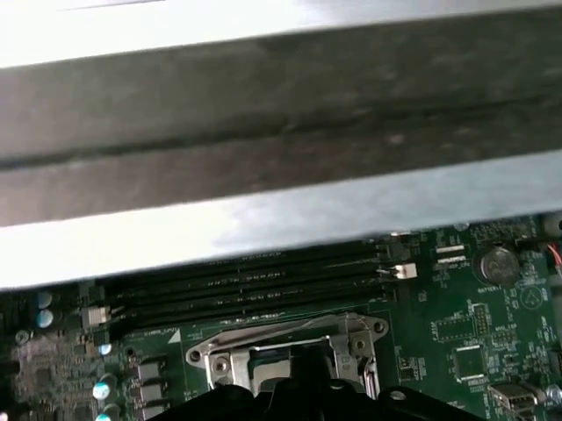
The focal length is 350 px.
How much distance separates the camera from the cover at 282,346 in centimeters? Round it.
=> about 17 cm
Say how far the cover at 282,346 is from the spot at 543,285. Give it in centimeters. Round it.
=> about 14 cm
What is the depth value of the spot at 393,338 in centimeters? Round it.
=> about 18 cm
